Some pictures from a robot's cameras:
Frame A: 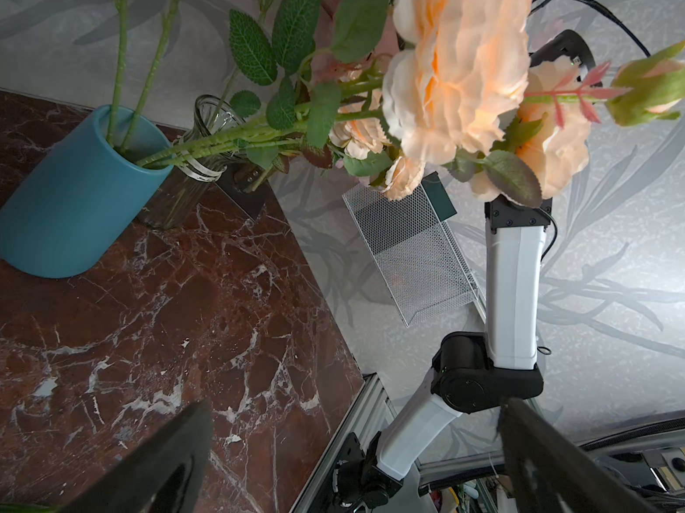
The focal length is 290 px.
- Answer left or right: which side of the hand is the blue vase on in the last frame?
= left
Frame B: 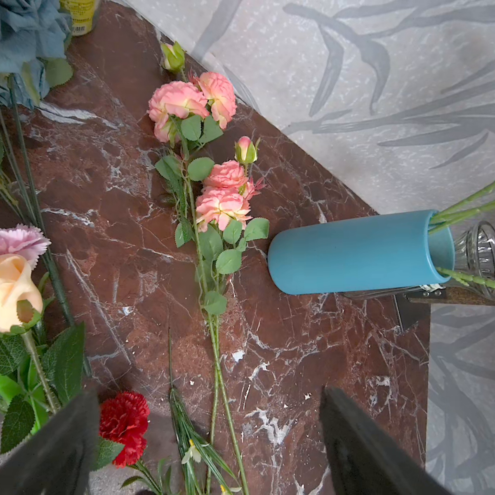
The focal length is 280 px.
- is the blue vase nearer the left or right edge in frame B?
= right
